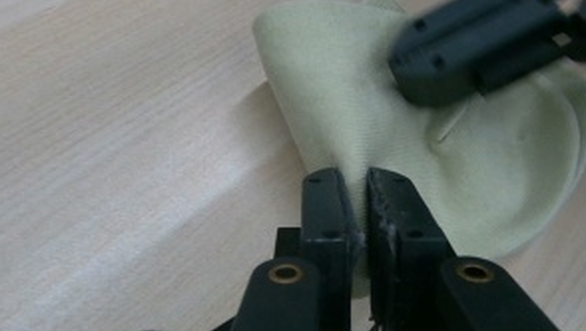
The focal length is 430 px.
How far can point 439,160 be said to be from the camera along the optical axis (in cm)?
11.9

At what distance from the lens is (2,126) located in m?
0.121

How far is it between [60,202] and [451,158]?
0.347 ft

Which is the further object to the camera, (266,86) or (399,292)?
(266,86)

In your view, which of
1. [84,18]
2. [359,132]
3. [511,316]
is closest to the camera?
[511,316]

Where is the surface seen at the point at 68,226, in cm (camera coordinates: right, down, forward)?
(-5.7, 1.6, 11.3)

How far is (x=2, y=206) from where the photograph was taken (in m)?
0.112

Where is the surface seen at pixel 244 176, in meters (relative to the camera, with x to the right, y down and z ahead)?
(-0.014, 0.003, 0.129)

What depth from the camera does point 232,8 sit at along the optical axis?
6.13 inches

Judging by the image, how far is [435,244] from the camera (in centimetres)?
6.9

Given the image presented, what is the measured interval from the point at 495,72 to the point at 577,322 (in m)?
0.088

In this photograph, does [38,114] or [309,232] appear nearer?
[309,232]

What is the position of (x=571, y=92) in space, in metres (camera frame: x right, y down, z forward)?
(0.088, -0.023, 0.132)

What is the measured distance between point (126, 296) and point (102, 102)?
5.7 cm

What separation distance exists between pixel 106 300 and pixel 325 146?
0.065 m

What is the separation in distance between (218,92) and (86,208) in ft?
0.169

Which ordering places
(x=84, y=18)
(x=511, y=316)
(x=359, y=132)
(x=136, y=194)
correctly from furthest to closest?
1. (x=84, y=18)
2. (x=136, y=194)
3. (x=359, y=132)
4. (x=511, y=316)

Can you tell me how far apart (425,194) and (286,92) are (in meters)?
0.046

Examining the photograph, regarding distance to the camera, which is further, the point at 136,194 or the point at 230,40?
the point at 230,40

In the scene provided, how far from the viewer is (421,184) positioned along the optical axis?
0.114m

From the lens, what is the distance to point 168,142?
12.9 centimetres

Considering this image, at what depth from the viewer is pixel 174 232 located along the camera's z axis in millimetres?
118

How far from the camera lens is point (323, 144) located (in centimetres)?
10.1
